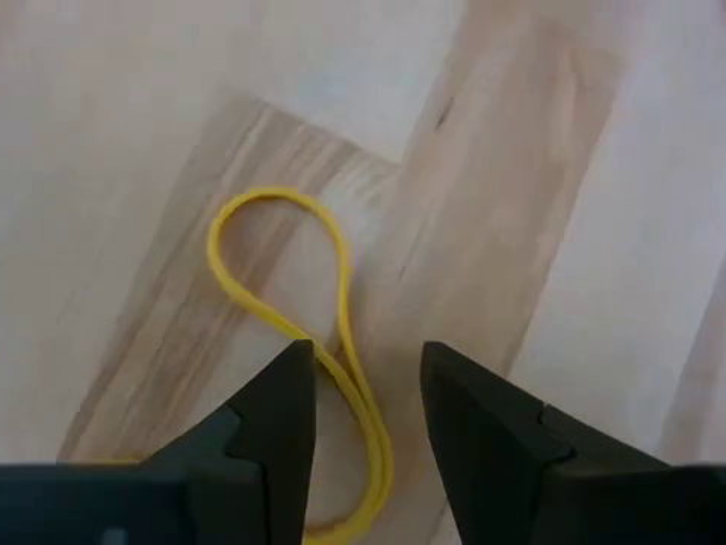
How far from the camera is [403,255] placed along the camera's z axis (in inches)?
3.65

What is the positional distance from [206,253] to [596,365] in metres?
0.079

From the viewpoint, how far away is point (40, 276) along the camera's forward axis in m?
0.081

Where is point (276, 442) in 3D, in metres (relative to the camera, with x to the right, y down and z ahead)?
(-0.012, 0.023, 0.064)

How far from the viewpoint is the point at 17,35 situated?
7.9 centimetres

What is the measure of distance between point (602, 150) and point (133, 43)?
0.293 feet

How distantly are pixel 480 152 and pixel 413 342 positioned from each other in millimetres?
38

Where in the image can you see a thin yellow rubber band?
(291, 303)

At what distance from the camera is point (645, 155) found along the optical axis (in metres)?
0.100

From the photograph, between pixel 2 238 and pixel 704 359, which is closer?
pixel 2 238

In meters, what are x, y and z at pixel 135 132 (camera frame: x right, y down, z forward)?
(-0.040, -0.025, 0.083)

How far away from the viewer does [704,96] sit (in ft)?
0.335

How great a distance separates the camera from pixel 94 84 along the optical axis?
0.081 meters

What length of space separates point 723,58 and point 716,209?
0.030 m

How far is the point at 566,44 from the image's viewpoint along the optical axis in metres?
0.096

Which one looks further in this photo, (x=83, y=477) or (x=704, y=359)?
(x=704, y=359)

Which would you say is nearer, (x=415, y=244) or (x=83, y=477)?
(x=83, y=477)

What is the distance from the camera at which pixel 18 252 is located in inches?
3.16
